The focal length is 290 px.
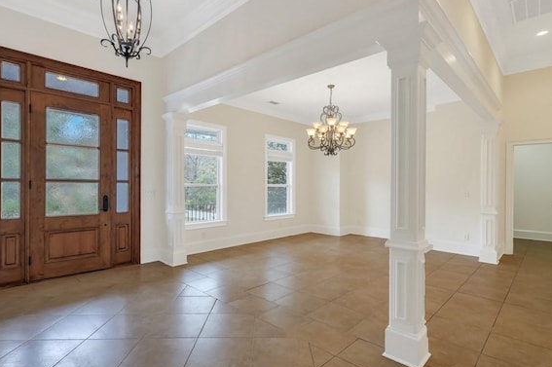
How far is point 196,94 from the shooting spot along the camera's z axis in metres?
4.30

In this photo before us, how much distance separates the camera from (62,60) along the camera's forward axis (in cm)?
408

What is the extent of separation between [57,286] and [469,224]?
23.0 ft

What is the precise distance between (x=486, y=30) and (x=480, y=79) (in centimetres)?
82

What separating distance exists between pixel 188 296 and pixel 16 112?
326 cm

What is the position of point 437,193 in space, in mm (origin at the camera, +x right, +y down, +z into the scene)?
(3489, 215, 6130)

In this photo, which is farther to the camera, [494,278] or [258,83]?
[494,278]

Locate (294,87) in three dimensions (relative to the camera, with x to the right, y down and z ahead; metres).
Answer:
(0.36, -1.85, 5.52)

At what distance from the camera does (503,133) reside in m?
5.48

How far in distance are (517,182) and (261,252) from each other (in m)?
6.82

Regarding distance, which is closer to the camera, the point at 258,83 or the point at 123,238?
the point at 258,83

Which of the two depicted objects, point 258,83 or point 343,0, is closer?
point 343,0

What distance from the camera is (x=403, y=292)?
220 centimetres

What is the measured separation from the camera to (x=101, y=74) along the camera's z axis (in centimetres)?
445

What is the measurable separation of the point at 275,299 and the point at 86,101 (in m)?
3.94

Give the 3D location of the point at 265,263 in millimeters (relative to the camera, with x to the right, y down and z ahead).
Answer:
(-185, 1399, 4959)

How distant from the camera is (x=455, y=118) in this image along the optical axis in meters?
5.85

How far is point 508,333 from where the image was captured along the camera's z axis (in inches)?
102

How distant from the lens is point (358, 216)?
790cm

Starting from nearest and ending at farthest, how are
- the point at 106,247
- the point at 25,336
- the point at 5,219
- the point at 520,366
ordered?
the point at 520,366 < the point at 25,336 < the point at 5,219 < the point at 106,247

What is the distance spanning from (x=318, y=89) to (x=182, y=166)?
2.99 metres

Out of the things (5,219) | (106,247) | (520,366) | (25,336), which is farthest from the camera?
(106,247)

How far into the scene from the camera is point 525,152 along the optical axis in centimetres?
718
